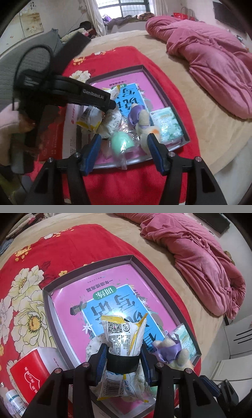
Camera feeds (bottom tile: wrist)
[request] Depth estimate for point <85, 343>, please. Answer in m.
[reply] That's 0.155 m.
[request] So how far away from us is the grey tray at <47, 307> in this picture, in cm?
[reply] About 13.2 cm.
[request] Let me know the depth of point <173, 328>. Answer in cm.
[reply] Its depth is about 20.1 cm.
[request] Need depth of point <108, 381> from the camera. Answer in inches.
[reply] Maybe 3.4 in.
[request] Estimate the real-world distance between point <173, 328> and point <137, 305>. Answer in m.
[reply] Around 0.097 m, point to point.
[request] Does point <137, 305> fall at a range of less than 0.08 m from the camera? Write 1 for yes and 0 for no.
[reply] 0
